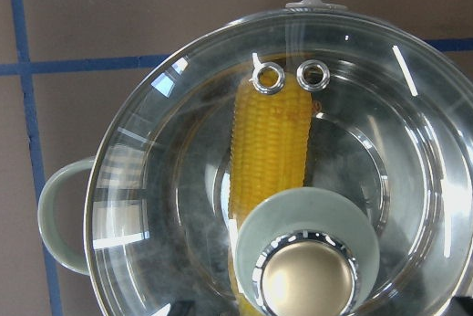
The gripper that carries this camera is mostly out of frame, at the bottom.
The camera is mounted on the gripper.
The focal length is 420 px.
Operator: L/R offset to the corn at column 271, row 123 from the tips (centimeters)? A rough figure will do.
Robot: For the corn at column 271, row 123: 2 cm to the left.
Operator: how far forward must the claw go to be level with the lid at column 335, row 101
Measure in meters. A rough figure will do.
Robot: About 0.15 m.
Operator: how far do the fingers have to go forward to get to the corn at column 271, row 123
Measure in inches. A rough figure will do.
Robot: It's 4 in.
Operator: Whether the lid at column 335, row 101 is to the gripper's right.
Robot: yes
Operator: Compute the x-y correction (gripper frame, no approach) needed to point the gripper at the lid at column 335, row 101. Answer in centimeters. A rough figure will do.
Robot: The alignment correction needed for the lid at column 335, row 101 in the end effector's frame is 2 cm to the right and 8 cm up.
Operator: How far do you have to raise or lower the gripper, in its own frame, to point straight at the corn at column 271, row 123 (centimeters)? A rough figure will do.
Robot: For the arm to point straight at the corn at column 271, row 123, its up/down shift in the end effector's frame is 7 cm up.
